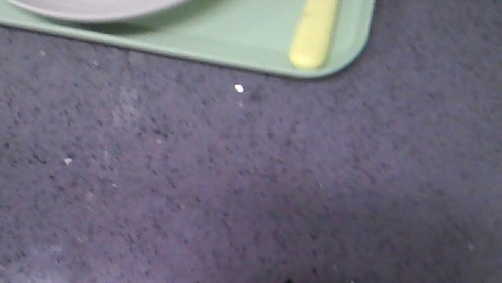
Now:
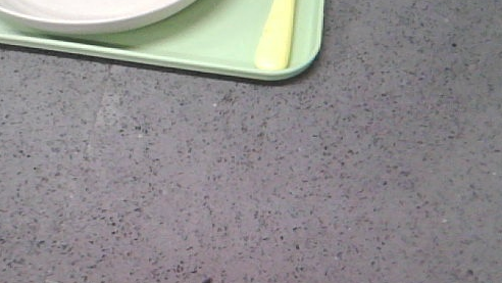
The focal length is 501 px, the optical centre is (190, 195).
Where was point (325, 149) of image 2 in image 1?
[357, 162]
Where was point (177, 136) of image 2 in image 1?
[198, 142]
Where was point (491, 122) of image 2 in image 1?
out of view
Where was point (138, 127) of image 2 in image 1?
[157, 130]
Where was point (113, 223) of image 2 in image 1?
[131, 240]
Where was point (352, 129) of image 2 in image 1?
[389, 138]
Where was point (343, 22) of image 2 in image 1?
out of view
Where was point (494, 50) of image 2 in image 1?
out of view
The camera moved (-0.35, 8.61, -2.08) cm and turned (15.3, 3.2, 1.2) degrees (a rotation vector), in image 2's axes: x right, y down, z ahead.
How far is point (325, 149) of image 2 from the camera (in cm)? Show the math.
Match in image 1: (357, 162)
Lens distortion: small
Corrected for the turn = (357, 162) rotated by (-15.3, -3.2, -1.2) degrees = (330, 293)
Shift in y = 293 - 149 = 144 px
Pixels from centre = 293 - 195 = 98 px
Depth = (focal length * move down - pixels from centre * move ahead) / shift = (501 * 8.61 - 98 * (-2.08)) / 144 = (4313.61 - (-203.84)) / 144 = 4517.45 / 144 = 31.4 cm
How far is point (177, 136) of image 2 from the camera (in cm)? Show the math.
Match in image 1: (198, 142)
Lens distortion: small
Corrected for the turn = (198, 142) rotated by (-15.3, -3.2, -1.2) degrees = (170, 277)
Shift in y = 277 - 136 = 141 px
Pixels from centre = 277 - 195 = 82 px
Depth = (focal length * move down - pixels from centre * move ahead) / shift = (501 * 8.61 - 82 * (-2.08)) / 141 = (4313.61 - (-170.56)) / 141 = 4484.17 / 141 = 31.8 cm
